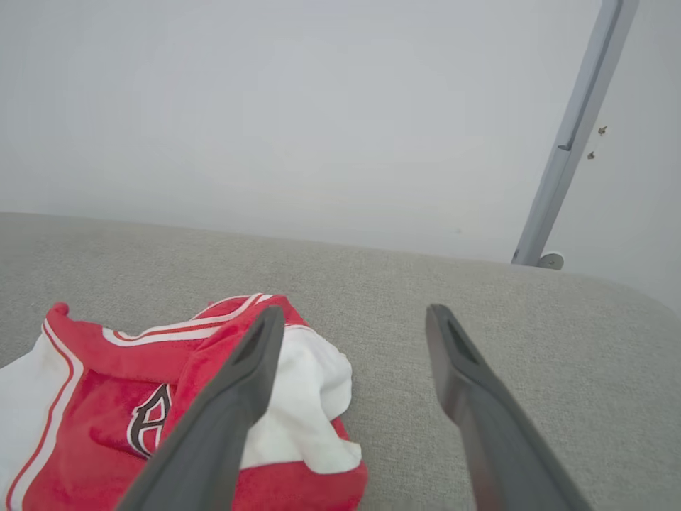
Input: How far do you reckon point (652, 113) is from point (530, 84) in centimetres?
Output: 19.4
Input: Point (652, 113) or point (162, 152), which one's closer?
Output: point (652, 113)
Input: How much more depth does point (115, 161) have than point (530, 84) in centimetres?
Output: 17.4
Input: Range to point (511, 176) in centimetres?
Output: 52.8
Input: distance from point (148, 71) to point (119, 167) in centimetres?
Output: 19.6
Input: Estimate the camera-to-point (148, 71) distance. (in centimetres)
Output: 52.0
